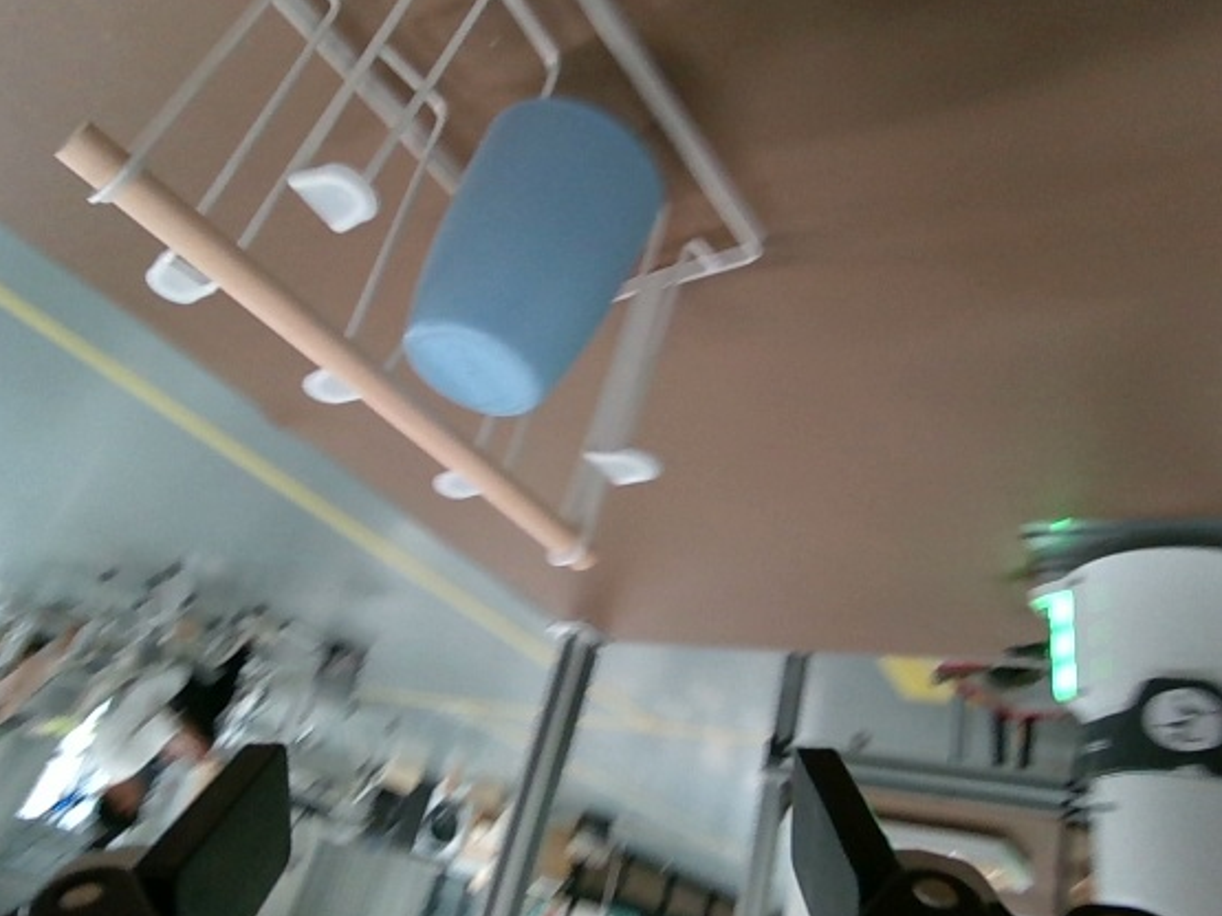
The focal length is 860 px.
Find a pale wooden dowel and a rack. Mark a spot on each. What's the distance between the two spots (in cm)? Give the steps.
Pale wooden dowel: at (331, 353), depth ≈ 28.9 cm
Rack: at (529, 36), depth ≈ 36.1 cm
Gap in the image plane ≈ 15.5 cm
Depth gap = 36.1 - 28.9 = 7.2 cm
Straight-line distance = √(gap in the image plane² + depth gap²) = √(15.5² + 7.2²) = 17.1 cm
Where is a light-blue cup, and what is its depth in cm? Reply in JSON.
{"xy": [529, 256], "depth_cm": 29.2}
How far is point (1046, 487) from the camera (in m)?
0.537
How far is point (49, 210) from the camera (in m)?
0.572
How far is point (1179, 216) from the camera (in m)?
0.352
